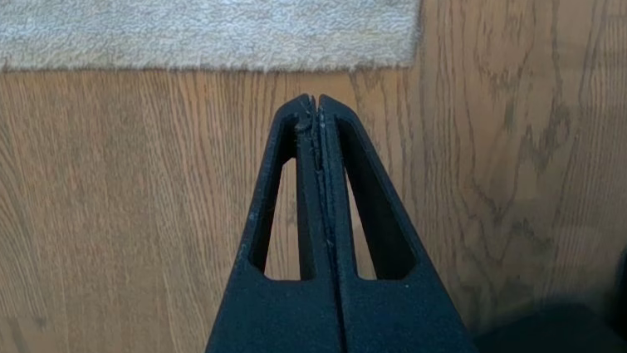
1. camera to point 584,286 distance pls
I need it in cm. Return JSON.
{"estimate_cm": 57}
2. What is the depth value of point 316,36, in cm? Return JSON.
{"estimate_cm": 42}
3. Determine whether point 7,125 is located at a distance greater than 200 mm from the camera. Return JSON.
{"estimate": true}
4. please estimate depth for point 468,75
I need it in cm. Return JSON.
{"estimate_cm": 46}
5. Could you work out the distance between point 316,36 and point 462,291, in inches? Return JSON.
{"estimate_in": 12}
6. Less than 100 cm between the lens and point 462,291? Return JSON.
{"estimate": true}
